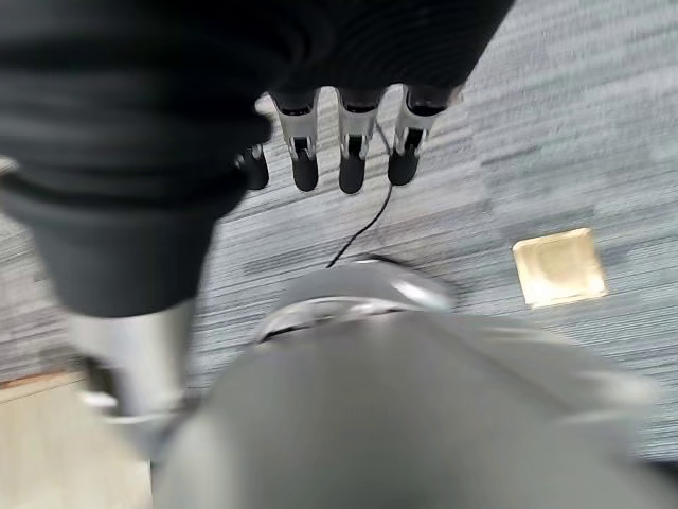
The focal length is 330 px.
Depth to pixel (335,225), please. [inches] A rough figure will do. 25 in.
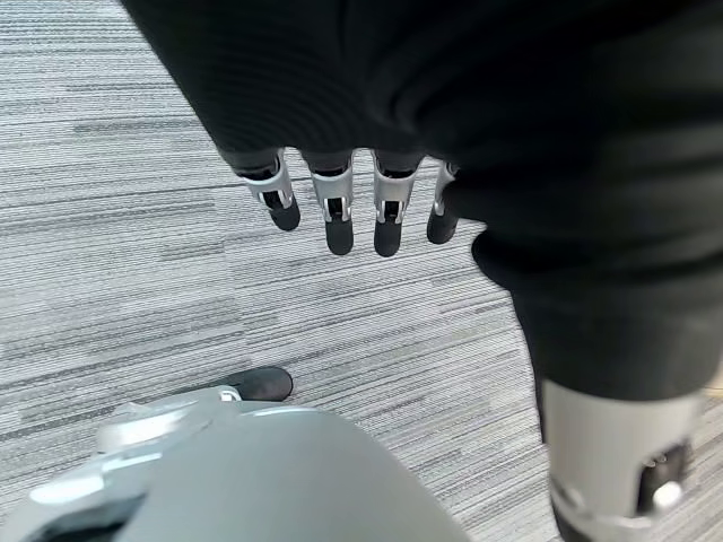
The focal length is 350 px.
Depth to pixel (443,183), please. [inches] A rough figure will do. 5 in.
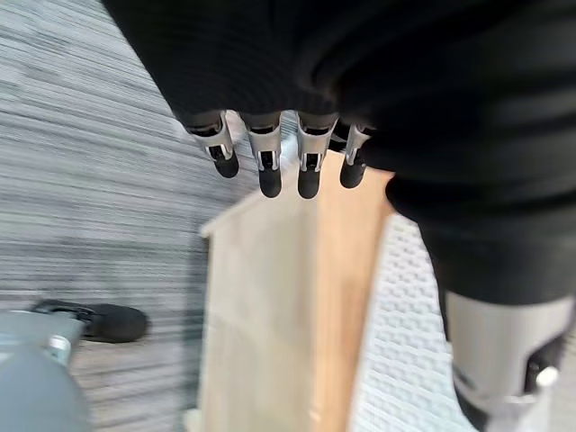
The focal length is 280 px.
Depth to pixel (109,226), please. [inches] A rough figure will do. 21 in.
